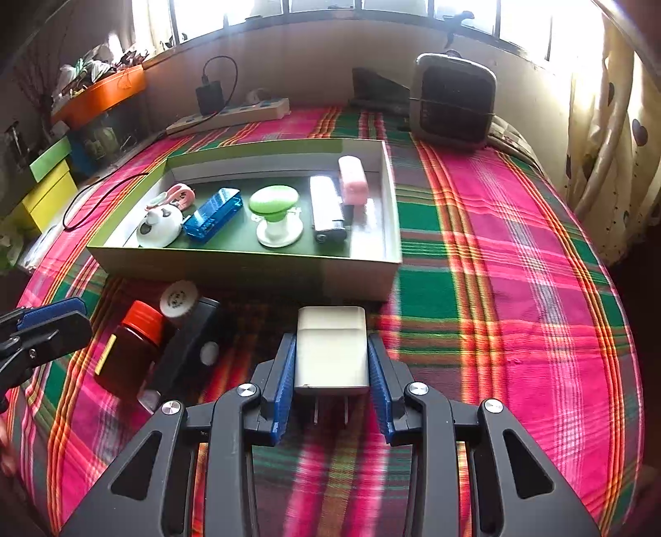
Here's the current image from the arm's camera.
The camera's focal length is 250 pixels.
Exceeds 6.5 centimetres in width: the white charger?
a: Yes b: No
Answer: b
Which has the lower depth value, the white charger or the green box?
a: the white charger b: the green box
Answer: a
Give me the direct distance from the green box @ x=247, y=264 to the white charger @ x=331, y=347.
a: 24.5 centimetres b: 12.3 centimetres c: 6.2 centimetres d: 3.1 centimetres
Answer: c
